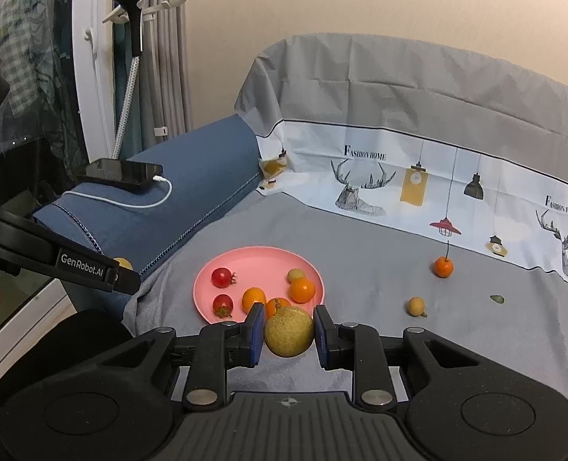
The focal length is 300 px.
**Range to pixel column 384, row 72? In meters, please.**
About 0.661 meters

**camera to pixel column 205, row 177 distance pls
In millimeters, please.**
About 573 millimeters

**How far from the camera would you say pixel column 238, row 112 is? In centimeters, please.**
About 84.9 centimeters

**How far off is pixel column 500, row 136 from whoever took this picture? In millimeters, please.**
About 600 millimeters

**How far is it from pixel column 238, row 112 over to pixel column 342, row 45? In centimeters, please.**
About 36.6 centimeters

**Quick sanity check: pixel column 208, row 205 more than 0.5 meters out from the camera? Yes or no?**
Yes

